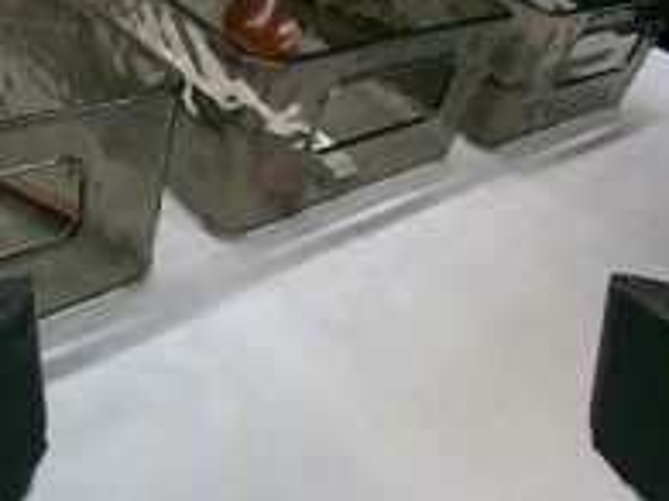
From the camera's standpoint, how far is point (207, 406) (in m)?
0.225

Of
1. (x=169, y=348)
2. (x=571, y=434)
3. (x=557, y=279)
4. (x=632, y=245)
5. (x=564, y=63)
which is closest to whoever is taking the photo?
(x=169, y=348)

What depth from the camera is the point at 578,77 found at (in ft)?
1.371

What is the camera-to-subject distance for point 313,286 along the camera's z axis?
0.281 meters

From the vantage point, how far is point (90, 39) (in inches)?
9.69

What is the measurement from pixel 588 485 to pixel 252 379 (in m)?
0.112

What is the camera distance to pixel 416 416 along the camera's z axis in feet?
0.805

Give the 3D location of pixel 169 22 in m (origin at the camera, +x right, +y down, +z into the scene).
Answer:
(-0.059, -0.081, 0.260)

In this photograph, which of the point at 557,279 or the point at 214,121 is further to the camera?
the point at 557,279

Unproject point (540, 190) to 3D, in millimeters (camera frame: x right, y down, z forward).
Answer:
(101, -30, 384)

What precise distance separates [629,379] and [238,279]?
7.60 inches

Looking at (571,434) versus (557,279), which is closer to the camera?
(571,434)

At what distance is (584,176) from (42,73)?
278 mm

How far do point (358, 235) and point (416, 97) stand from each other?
0.111 m

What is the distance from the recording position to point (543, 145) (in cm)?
42.3

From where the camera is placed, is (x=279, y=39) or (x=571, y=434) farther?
(x=279, y=39)

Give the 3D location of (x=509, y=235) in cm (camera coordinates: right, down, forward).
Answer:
(7.8, -0.7, 34.5)

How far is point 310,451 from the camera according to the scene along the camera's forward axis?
0.223 m

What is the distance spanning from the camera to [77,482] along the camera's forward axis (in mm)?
193

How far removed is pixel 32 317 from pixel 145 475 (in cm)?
12.1

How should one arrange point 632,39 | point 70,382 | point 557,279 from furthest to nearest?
point 632,39 → point 557,279 → point 70,382

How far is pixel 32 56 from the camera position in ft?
0.910

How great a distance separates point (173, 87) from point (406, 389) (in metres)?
0.124
